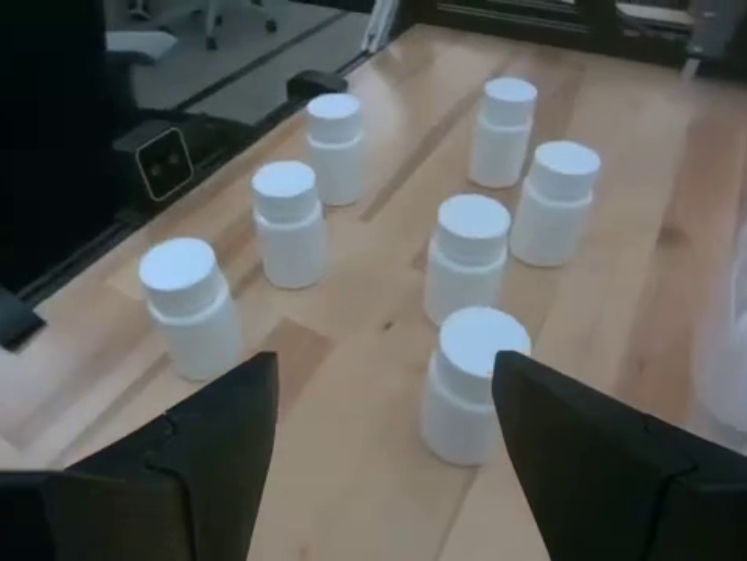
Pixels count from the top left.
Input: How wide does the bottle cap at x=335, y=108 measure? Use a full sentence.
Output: The bottle cap at x=335, y=108 has a width of 1.4 inches.
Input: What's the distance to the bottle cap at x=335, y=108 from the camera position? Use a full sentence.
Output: The bottle cap at x=335, y=108 lies at roughly 13.2 inches from the camera.
